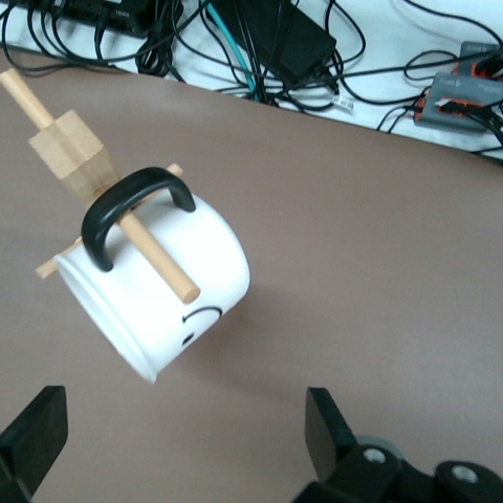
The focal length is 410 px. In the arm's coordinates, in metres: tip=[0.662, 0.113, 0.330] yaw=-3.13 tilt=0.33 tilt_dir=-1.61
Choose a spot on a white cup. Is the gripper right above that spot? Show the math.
White cup: pixel (130, 303)
Spot straight below the gripper: (201, 375)
Gap right in the picture: about -0.030 m
Gap up in the picture: about 0.047 m
Picture right, in the arm's axes = (cos(yaw), sin(yaw)) = (cos(-3.13), sin(-3.13)) = (-1.000, -0.012)
Picture up, in the arm's axes = (-sin(yaw), cos(yaw)) = (0.012, -1.000)
Move = gap right * picture right + gap up * picture up = -0.030 * (-1.000, -0.012) + 0.047 * (0.012, -1.000) = (0.031, -0.047) m
Target = tip + move = (0.662, 0.113) + (0.031, -0.047) = (0.693, 0.066) m
Distance to move = sqrt(0.031^2 + (-0.047)^2) = 0.056 m
Lined up (within 0.02 m)? 0.056 >= 0.02, so no
